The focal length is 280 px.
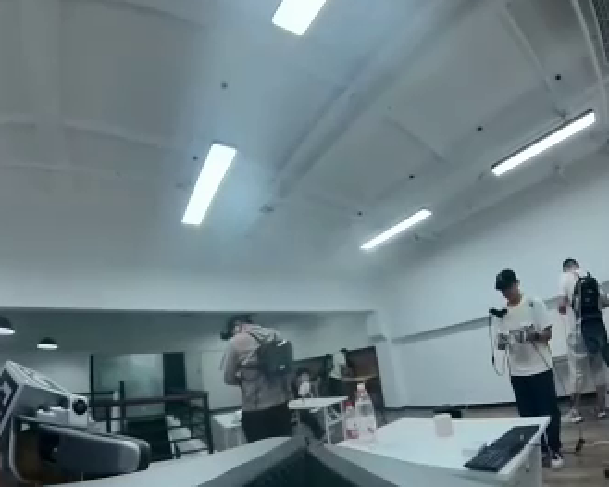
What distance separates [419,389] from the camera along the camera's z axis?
476.5 centimetres

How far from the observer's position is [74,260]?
3299 millimetres

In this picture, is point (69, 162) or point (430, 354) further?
point (430, 354)

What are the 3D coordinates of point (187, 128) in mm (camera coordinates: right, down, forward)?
(-1297, -1321, 2975)

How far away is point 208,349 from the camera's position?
28.787 ft

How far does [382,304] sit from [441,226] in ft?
6.95

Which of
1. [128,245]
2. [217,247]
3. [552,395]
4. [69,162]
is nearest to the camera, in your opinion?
[552,395]

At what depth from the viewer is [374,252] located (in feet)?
20.22

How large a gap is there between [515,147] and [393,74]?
72.25 inches

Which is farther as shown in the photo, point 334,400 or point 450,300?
point 450,300

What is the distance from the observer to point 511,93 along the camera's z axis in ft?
8.39

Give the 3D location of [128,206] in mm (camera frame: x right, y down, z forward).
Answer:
(-2727, -648, 3973)

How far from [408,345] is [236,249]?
385.3cm

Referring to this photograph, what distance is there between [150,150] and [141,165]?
1.026 feet

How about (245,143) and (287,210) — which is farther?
(287,210)

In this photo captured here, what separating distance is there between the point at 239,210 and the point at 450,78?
332.5 cm

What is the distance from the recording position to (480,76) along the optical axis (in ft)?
7.98

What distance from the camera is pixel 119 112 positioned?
2613mm

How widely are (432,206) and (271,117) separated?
9.419ft

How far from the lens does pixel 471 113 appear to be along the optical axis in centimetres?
286.4

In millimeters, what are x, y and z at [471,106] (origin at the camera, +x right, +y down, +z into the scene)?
(1842, -1596, 2783)

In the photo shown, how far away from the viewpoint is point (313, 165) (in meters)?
3.28

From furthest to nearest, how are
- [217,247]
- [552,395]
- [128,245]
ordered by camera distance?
[217,247] → [128,245] → [552,395]
